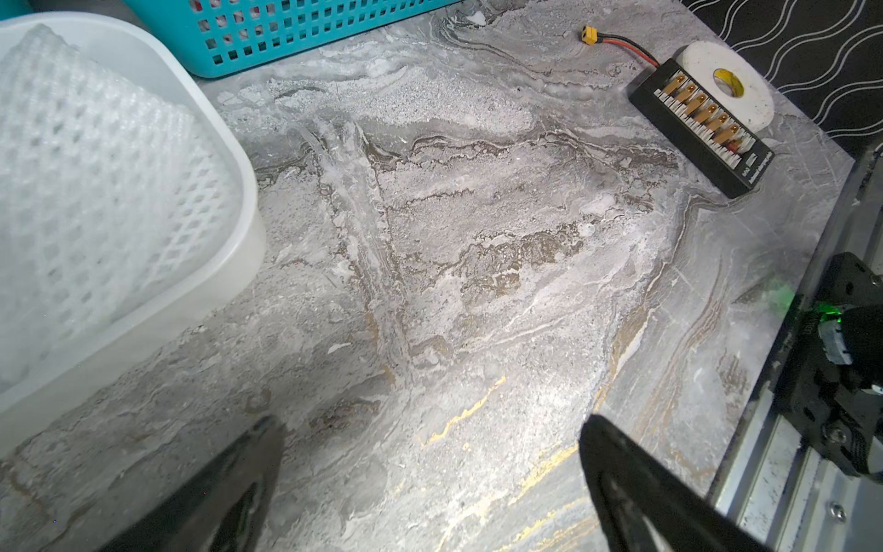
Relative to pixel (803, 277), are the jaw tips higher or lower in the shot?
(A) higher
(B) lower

(B) lower

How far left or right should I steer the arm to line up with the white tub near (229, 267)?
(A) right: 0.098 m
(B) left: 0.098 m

(B) left: 0.098 m

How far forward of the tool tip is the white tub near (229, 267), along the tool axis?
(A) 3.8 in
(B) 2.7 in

(B) 2.7 in

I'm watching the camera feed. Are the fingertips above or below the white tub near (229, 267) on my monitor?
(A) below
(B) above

(A) below

